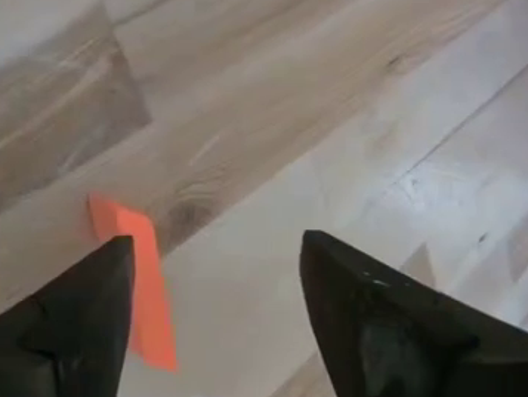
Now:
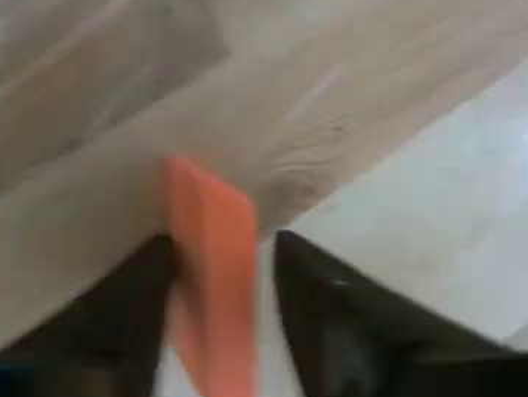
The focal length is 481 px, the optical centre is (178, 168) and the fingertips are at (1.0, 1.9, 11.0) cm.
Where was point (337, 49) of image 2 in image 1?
[217, 120]
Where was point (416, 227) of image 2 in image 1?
[274, 236]
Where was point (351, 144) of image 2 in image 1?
[232, 180]
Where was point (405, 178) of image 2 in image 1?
[266, 204]
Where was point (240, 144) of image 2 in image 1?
[159, 179]
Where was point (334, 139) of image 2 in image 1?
[221, 177]
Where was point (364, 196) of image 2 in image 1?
[244, 215]
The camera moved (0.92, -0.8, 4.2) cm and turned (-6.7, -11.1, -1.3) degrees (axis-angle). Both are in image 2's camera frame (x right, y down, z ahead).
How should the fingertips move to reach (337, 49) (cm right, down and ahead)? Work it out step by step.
Same point in image 1: (217, 120)
Lens distortion: small, but the parallax is too slight for a reliable depth
Estimated depth ≈ 9.1 cm
Right of the camera = (x - centre x) · depth / focal length = (337 - 178) · 9.1 / 481 = 3.0 cm
Down from the camera = (y - centre y) · depth / focal length = (49 - 168) · 9.1 / 481 = -2.3 cm
Offset = (right, down, depth) - fingertips = (3.0, -2.3, 9.1) - (1.0, 1.9, 11.0) = (2.0, -4.2, -1.9) cm
Between the fingers? no
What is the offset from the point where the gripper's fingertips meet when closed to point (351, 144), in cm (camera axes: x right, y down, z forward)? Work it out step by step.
Same point in image 1: (232, 180)
Lens distortion: small
Corrected for the turn = (232, 180) rotated by (6.7, 11.1, 1.3) degrees = (331, 125)
Disparity in x = 331 - 351 = -20 px
Pixels from centre = 331 - 178 = 153 px
Depth = (focal length · move right - pixels from centre · move ahead) / disparity = (481 · 0.92 - 153 · 4.2) / (-20) = (442.52 - 642.6) / (-20) = -200.08 / (-20) = 10.0 cm
Right of the camera = (x - centre x) · depth / focal length = (351 - 178) · 10.0 / 481 = 3.6 cm
Down from the camera = (y - centre y) · depth / focal length = (144 - 168) · 10.0 / 481 = -0.5 cm
Offset = (right, down, depth) - fingertips = (3.6, -0.5, 10.0) - (1.0, 1.9, 11.0) = (2.6, -2.4, -1.0) cm
Between the fingers? no
